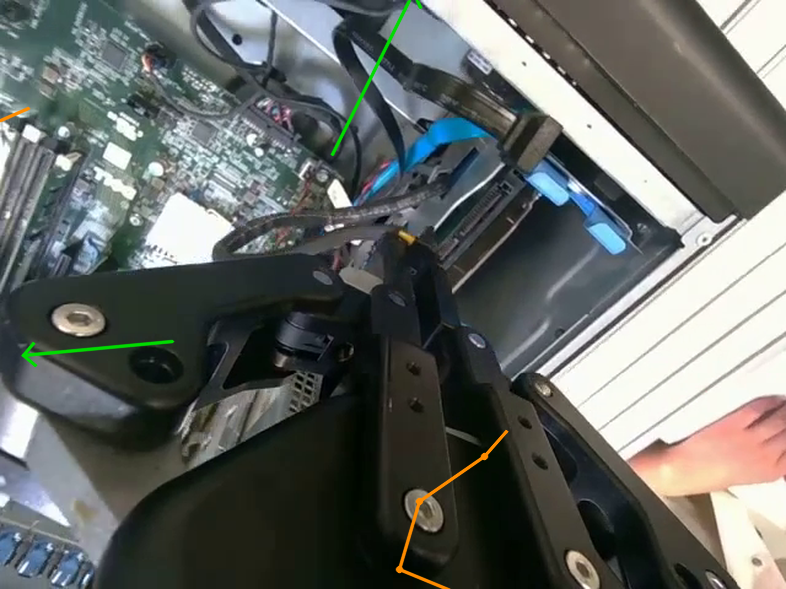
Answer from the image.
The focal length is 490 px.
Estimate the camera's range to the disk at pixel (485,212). approx. 0.183 m
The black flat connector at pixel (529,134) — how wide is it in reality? approx. 0.010 m
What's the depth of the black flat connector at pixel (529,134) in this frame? approx. 0.120 m
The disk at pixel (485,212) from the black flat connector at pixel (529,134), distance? approx. 0.064 m
